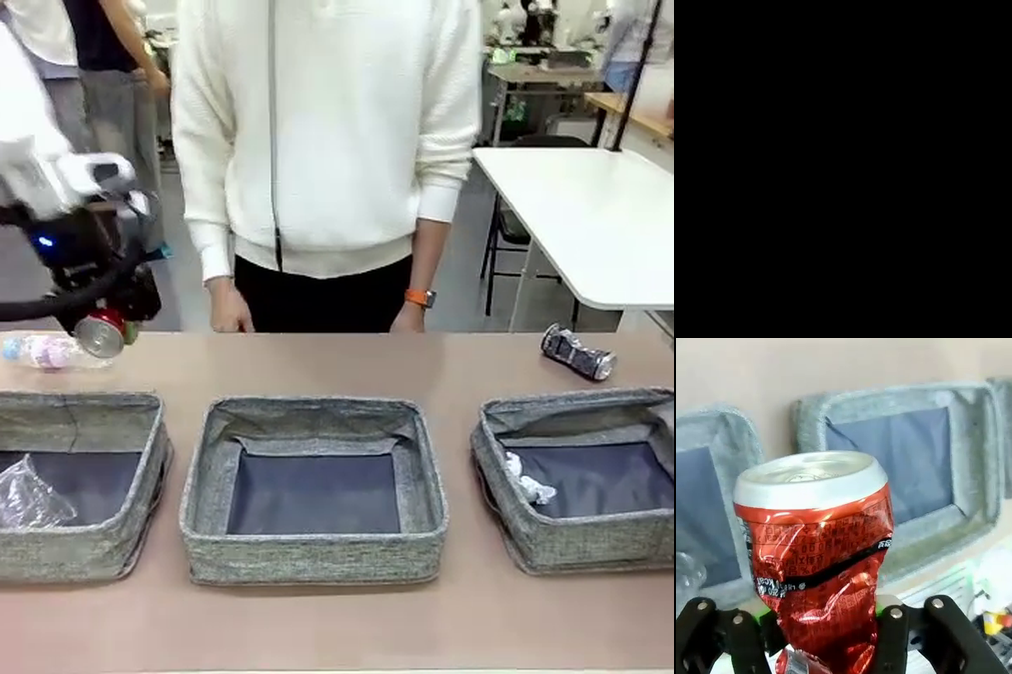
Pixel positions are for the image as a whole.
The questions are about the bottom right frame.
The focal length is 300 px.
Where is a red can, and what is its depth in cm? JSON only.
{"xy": [814, 537], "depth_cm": 9.6}
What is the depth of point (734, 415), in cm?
23.8
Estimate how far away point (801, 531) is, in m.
0.095
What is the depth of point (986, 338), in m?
0.416
